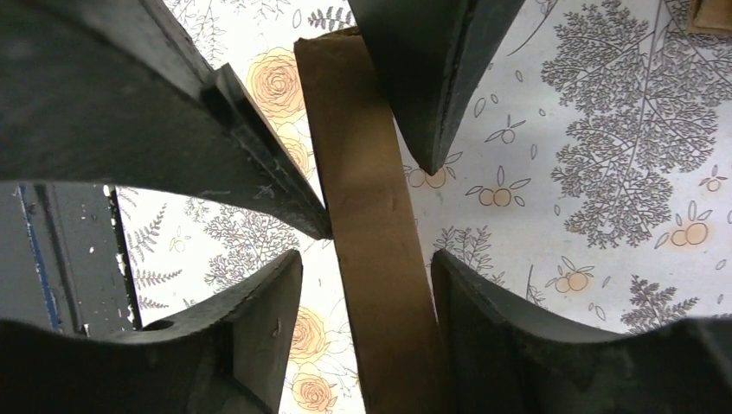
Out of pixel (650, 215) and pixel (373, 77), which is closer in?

Pixel (373, 77).

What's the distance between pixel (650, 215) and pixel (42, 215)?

360 mm.

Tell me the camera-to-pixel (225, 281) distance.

233 mm.

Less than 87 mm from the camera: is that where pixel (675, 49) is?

No.

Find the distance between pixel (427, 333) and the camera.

105 mm.

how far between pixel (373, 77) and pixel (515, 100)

110 mm.

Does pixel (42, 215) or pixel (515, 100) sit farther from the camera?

Pixel (42, 215).

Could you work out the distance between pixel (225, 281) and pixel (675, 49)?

267 mm.

